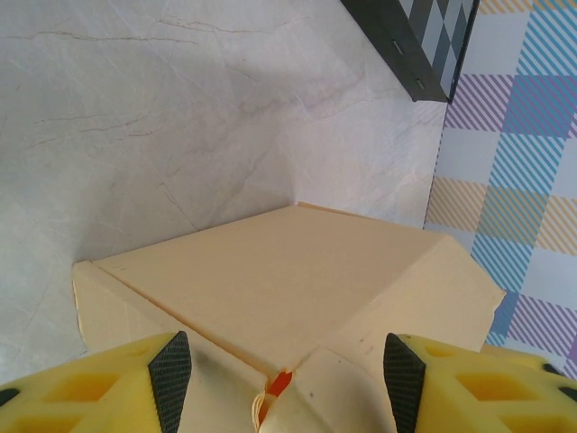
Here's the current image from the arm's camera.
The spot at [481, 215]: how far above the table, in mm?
roughly 76 mm
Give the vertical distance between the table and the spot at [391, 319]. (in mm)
roughly 109 mm
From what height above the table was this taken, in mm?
roughly 138 mm
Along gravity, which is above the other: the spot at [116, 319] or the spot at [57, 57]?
the spot at [116, 319]
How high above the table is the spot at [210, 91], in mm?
roughly 0 mm
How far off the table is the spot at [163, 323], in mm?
roughly 58 mm
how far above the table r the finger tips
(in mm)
roughly 96 mm
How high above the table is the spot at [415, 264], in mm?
roughly 105 mm
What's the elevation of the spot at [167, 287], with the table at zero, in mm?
roughly 43 mm
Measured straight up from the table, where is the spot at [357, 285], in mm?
roughly 93 mm
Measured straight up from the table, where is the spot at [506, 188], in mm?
roughly 102 mm
